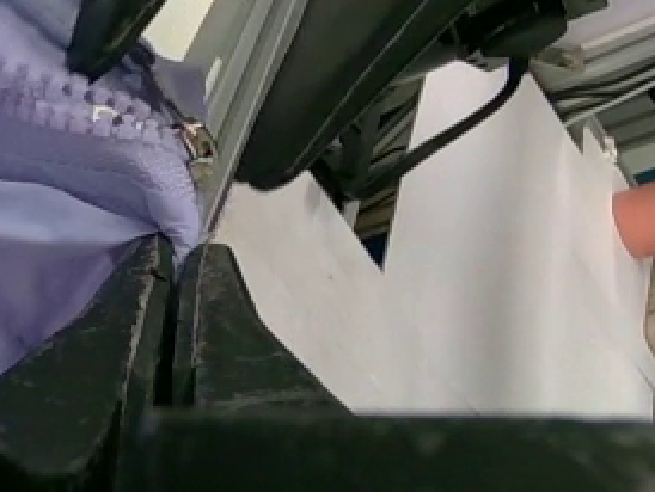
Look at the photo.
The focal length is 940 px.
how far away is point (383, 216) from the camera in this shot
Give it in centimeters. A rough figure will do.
Point (383, 216) sits about 53 cm away.
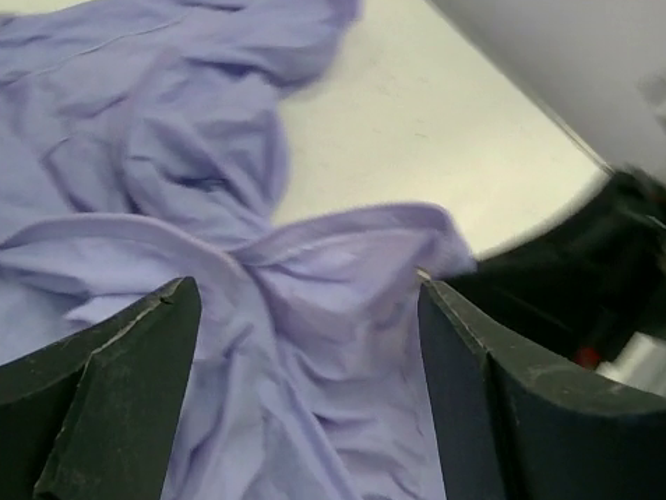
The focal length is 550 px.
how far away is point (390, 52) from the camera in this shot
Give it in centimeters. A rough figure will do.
Point (390, 52) sits about 63 cm away.
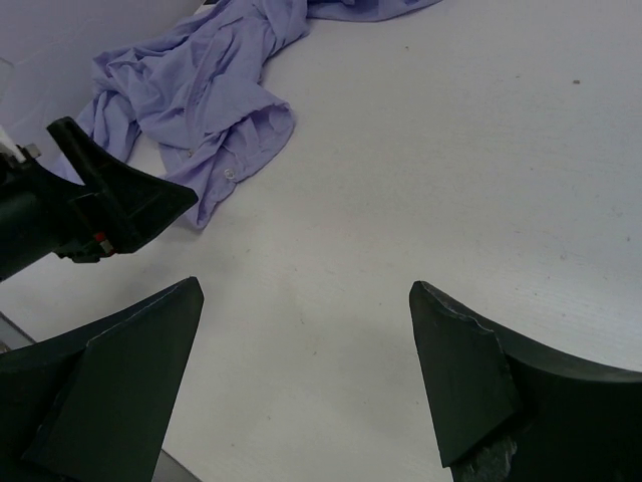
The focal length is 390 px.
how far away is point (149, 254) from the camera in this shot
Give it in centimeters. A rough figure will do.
Point (149, 254) sits about 49 cm away.
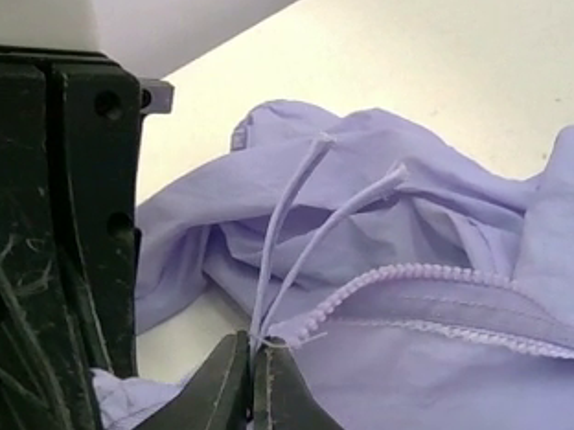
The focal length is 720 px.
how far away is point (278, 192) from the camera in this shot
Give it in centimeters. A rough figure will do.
Point (278, 192) sits about 37 cm away.
